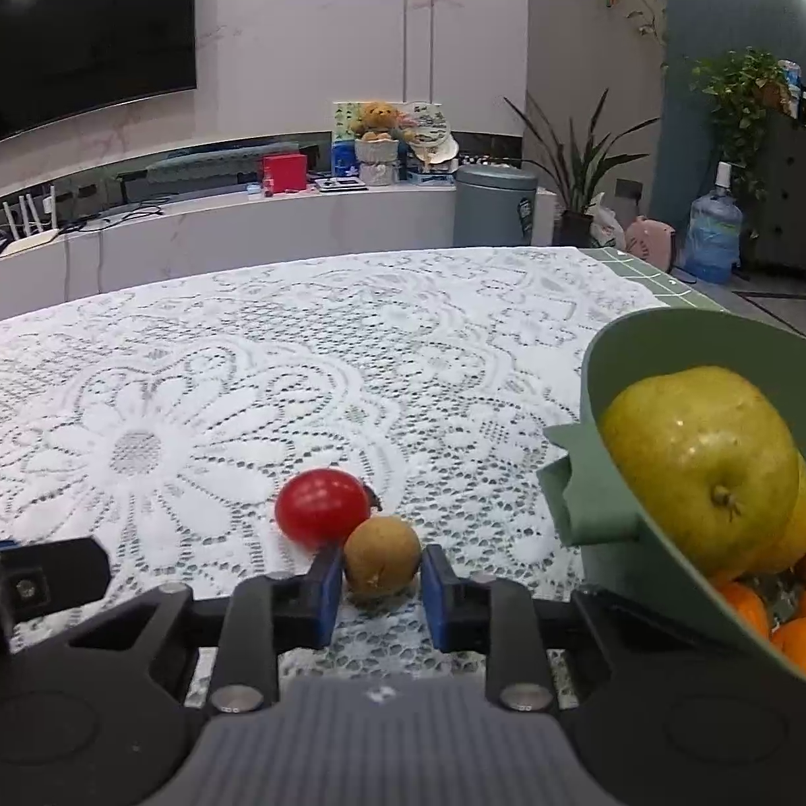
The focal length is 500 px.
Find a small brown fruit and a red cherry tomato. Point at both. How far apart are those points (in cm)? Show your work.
Small brown fruit: pixel (381, 549), depth: about 15.8 cm
Red cherry tomato: pixel (318, 508), depth: about 17.1 cm
Difference in the image plane: about 2.5 cm
Depth difference = 17.1 - 15.8 = 1.3 cm
Straight-line distance = sqrt(difference in the image plane^2 + depth difference^2) = sqrt(2.5^2 + 1.3^2) = 2.8 cm
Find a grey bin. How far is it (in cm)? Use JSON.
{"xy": [495, 198], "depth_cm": 126.8}
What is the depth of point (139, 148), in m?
1.28
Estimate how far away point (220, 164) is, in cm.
144.1
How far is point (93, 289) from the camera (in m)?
1.27
